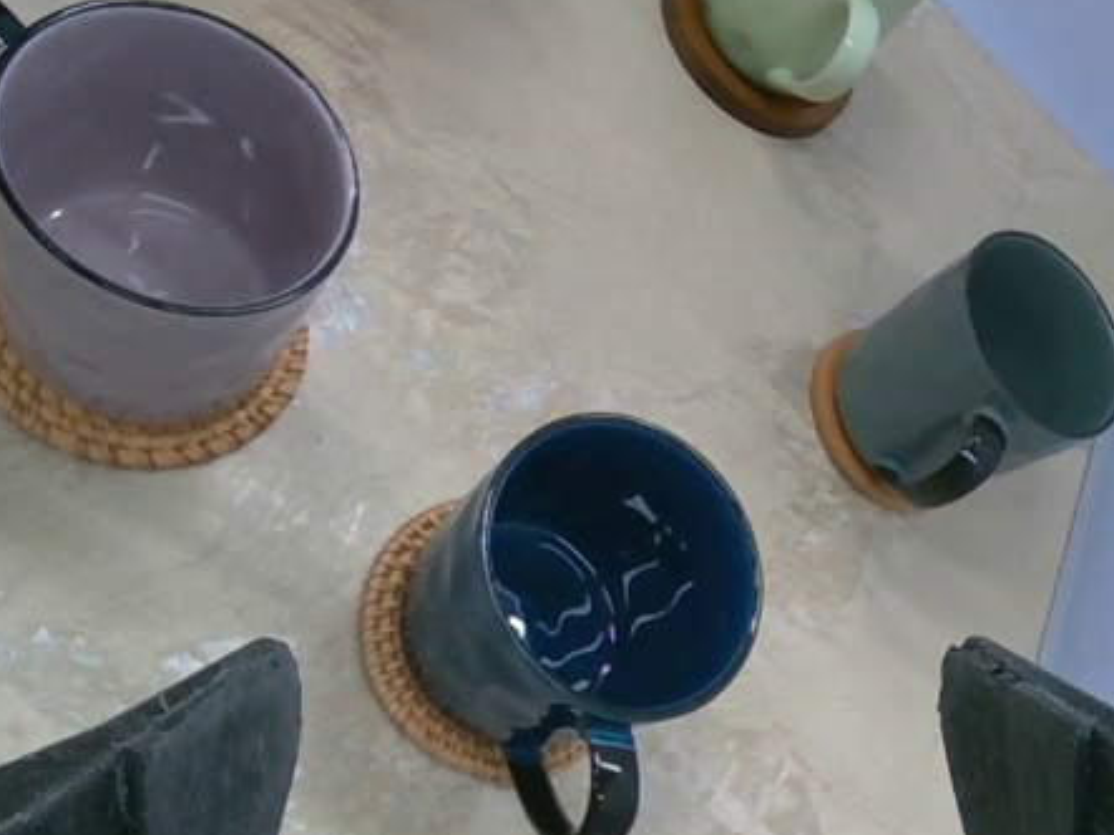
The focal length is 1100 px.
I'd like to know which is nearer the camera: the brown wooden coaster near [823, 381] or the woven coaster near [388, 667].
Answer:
the woven coaster
